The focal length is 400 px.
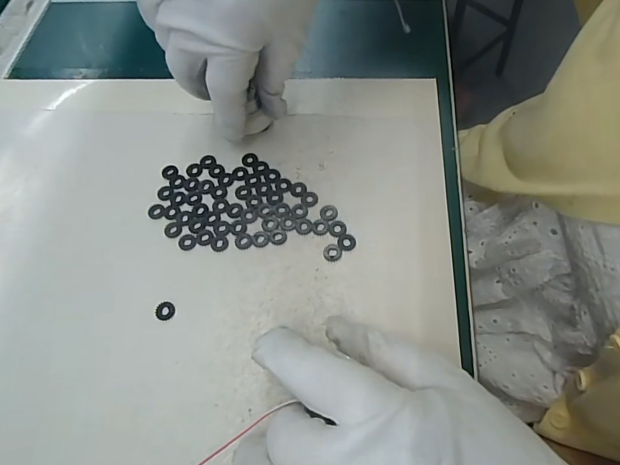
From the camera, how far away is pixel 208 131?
0.928 feet

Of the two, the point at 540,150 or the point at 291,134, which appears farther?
the point at 291,134

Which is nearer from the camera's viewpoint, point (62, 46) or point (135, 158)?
point (135, 158)

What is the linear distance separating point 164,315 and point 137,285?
0.082ft

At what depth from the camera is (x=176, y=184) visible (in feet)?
0.871

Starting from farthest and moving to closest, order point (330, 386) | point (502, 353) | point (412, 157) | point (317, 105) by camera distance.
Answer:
point (502, 353)
point (317, 105)
point (412, 157)
point (330, 386)

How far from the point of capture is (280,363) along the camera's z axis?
0.174 meters

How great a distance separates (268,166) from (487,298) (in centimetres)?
20.5

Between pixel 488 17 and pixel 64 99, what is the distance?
3.799 feet

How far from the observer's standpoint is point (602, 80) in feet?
0.632

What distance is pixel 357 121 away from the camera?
0.280 metres

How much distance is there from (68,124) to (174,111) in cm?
8.0

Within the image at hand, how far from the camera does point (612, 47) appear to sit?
18.9 centimetres

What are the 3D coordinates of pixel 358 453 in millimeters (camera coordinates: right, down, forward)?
(18, 82, 150)

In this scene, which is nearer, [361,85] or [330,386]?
[330,386]

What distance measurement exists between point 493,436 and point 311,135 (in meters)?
0.201

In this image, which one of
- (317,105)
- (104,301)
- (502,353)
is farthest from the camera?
(502,353)

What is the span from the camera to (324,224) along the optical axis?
0.799ft

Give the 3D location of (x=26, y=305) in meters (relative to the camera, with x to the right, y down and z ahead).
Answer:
(-0.164, 0.042, 0.232)

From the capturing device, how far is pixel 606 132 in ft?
0.626

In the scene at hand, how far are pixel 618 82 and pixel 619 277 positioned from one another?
9.3 cm

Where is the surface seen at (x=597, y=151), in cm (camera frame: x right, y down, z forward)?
(14.0, -4.0, 19.6)

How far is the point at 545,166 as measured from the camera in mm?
229
